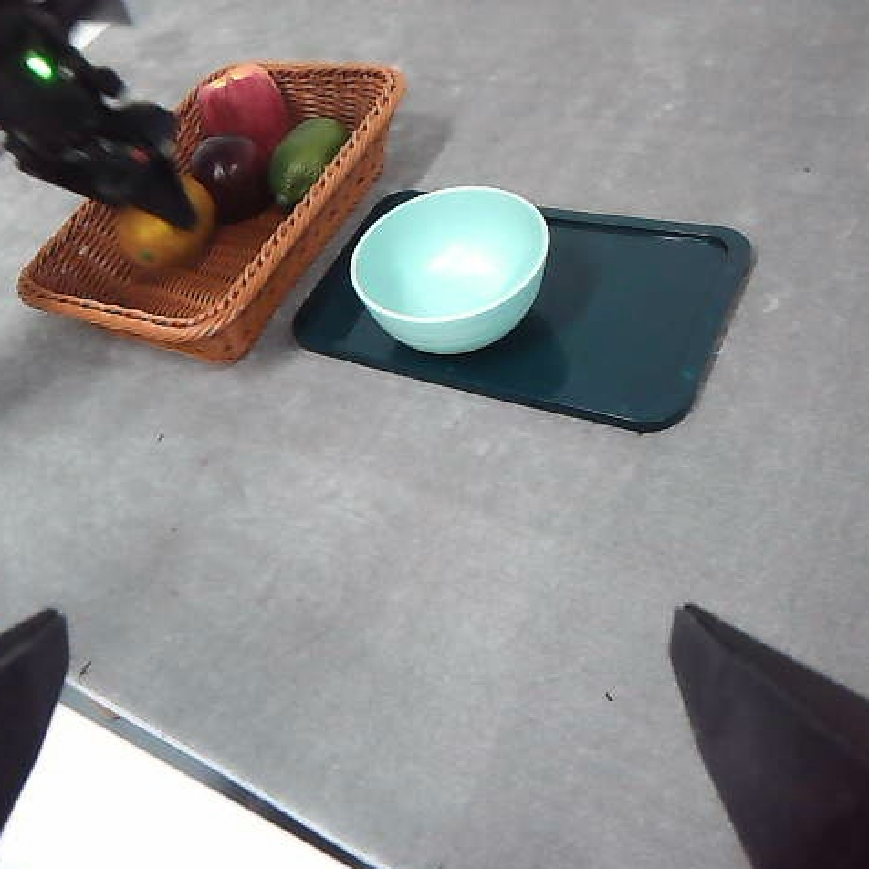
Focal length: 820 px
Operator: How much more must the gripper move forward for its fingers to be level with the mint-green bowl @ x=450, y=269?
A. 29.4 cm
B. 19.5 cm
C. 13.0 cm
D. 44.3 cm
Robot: D
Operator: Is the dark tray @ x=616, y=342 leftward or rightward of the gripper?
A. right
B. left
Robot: A
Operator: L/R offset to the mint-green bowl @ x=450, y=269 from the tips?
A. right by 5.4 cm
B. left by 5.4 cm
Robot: A
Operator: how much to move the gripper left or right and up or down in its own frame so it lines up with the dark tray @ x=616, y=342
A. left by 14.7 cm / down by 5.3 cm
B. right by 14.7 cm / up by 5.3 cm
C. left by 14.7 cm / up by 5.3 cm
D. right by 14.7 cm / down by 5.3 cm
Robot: D
